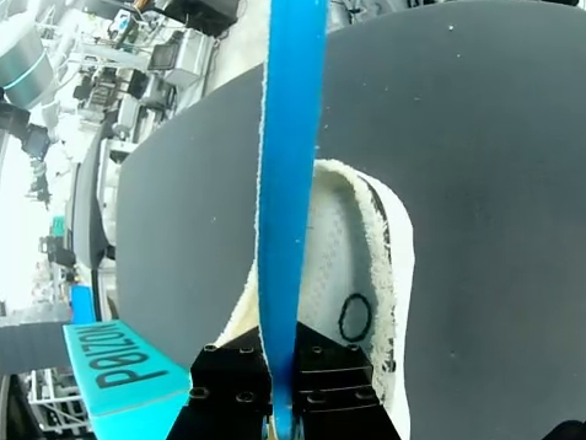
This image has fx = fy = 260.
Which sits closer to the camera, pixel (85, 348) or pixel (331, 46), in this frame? pixel (331, 46)
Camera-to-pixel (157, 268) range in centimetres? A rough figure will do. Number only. 35
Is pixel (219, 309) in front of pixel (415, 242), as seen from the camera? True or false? false
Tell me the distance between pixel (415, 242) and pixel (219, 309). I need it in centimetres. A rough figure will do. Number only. 20
